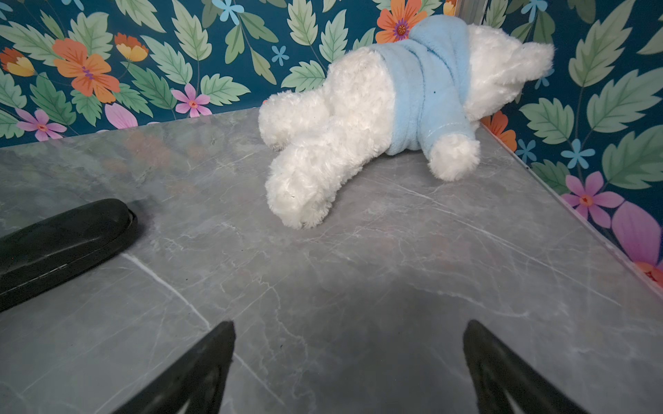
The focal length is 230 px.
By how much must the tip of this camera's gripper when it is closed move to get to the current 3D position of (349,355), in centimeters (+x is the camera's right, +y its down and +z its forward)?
(0.5, 4.7, 6.4)

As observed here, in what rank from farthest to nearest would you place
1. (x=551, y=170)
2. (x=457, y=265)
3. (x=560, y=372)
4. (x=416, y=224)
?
(x=551, y=170) → (x=416, y=224) → (x=457, y=265) → (x=560, y=372)

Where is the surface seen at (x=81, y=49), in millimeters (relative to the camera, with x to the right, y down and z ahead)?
(-360, -196, 322)

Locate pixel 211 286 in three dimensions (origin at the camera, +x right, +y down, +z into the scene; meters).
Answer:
(-0.110, 0.067, 0.196)

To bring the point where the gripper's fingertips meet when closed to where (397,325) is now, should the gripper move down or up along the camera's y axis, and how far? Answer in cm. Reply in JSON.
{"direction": "down", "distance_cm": 3.3}

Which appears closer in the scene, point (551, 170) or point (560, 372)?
point (560, 372)

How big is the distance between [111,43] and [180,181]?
0.722 ft

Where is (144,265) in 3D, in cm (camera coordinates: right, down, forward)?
(-18.0, 5.4, 21.3)

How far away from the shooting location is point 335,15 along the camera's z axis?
0.340 m

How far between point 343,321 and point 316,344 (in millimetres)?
24

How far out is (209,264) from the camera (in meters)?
0.210

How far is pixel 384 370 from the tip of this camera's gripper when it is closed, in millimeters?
82

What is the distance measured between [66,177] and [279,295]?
0.353 m

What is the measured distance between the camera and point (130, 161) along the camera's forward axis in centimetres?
32.3

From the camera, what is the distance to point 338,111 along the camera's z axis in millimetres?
220

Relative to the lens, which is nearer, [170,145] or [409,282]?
[409,282]

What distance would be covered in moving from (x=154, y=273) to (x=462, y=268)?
268mm

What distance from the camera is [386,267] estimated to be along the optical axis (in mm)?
197

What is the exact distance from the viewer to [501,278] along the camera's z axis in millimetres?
185

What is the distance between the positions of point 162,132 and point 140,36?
0.399ft

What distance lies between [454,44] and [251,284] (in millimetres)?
265

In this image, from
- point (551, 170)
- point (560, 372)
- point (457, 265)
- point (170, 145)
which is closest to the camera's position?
point (560, 372)

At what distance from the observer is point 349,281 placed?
192mm

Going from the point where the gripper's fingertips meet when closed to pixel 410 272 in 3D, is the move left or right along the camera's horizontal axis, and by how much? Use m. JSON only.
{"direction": "right", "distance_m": 0.057}

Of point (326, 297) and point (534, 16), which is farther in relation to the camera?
point (534, 16)

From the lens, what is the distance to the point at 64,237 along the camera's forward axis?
19.2 cm

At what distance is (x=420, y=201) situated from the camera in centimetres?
23.9
